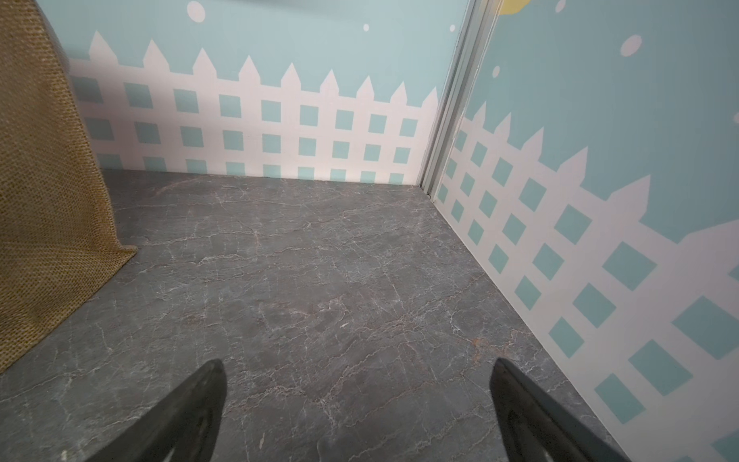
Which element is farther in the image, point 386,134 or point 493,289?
point 386,134

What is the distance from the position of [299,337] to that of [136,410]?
0.11m

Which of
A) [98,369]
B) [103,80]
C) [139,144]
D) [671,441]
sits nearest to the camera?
[98,369]

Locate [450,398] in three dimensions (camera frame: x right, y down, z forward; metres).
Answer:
(0.064, 0.124, 0.219)

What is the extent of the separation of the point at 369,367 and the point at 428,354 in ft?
0.18

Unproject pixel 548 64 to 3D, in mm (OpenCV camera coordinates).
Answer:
(214, -185, 329)

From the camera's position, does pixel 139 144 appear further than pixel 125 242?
Yes

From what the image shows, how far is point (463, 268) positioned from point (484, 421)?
0.567 feet

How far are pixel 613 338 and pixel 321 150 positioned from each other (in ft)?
1.48

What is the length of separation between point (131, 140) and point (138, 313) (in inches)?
12.37

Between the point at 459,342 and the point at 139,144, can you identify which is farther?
the point at 139,144

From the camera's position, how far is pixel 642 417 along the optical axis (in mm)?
253

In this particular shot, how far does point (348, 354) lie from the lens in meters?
0.23

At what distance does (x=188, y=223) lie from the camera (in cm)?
31.7

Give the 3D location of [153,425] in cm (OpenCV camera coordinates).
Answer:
(-5.3, 4.5, 6.5)

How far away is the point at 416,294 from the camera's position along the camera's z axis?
302 mm

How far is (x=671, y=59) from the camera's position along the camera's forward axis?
0.748 feet

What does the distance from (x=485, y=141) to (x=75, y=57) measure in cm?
57.9

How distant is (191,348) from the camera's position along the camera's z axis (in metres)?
0.21

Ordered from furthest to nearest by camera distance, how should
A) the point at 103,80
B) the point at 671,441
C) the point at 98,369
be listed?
1. the point at 103,80
2. the point at 671,441
3. the point at 98,369

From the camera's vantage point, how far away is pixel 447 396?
0.723ft

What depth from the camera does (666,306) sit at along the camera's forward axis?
236 mm

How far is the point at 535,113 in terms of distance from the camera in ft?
1.14
